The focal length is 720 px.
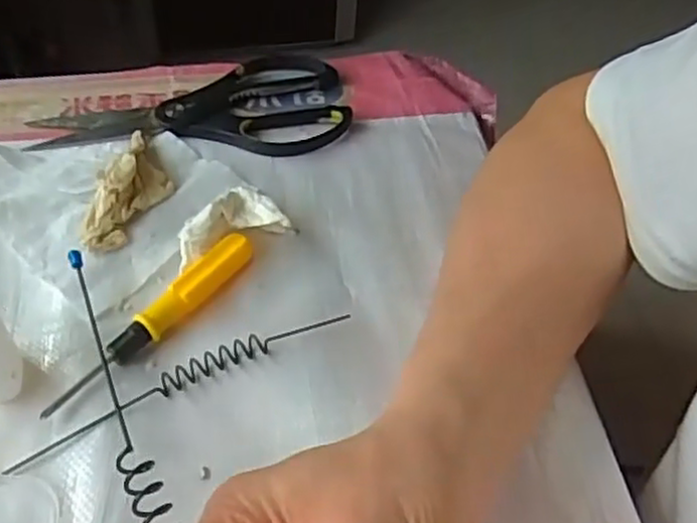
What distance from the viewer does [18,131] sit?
48.0cm

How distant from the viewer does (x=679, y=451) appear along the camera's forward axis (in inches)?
14.65

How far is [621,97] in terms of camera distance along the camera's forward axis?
0.365 metres

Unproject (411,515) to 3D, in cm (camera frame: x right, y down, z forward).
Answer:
(1.8, 7.8, 23.4)

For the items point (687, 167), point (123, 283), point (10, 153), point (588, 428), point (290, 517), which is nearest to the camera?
point (290, 517)

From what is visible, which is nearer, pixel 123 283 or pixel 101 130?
pixel 123 283

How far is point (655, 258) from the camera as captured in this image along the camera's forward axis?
1.156 feet

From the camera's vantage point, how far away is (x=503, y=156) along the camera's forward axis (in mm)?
387

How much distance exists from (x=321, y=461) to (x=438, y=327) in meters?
0.087

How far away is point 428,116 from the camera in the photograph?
515 mm

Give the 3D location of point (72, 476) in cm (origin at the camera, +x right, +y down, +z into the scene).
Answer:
(-12.9, 10.0, 32.4)

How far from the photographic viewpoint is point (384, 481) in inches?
9.54

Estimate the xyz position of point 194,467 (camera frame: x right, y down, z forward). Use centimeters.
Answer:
(-7.2, 9.5, 33.4)

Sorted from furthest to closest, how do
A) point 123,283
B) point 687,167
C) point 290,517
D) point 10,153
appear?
point 10,153
point 123,283
point 687,167
point 290,517

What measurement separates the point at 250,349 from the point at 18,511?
0.432 feet

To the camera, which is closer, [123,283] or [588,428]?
[588,428]

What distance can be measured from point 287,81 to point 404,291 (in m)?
0.203

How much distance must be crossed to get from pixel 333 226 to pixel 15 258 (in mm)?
192

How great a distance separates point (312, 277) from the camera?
408mm

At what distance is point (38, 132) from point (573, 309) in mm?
360

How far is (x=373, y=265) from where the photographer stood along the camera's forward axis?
0.418 m

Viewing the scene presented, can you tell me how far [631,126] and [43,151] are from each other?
351mm
